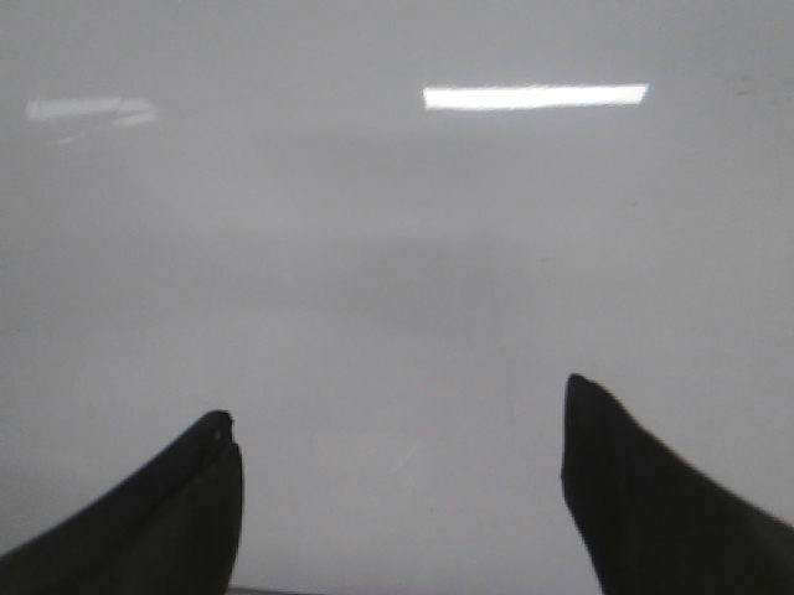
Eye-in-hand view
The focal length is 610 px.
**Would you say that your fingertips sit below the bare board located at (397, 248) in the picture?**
yes

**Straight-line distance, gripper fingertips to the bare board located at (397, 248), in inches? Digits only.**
9.4

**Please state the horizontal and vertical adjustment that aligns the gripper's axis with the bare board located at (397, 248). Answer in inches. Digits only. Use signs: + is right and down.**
[-0.1, 1.3]

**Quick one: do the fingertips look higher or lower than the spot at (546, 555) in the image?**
higher

